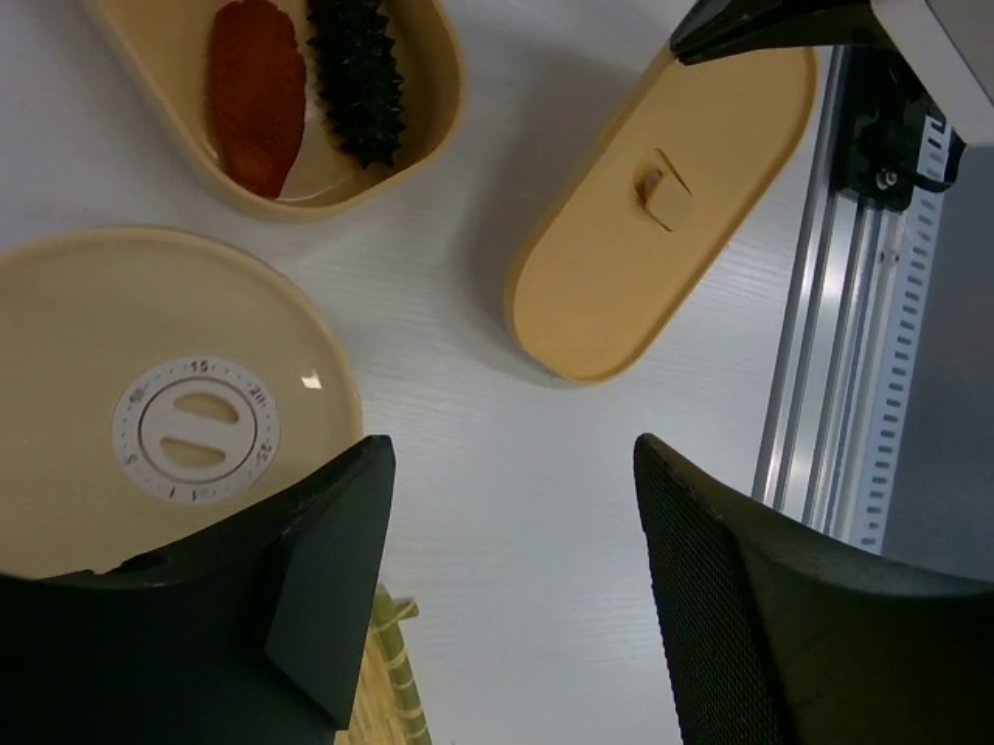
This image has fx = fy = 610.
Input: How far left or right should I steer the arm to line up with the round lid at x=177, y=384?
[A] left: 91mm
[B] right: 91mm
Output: [A] left: 91mm
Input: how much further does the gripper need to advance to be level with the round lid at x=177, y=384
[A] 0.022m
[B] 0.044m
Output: [A] 0.022m
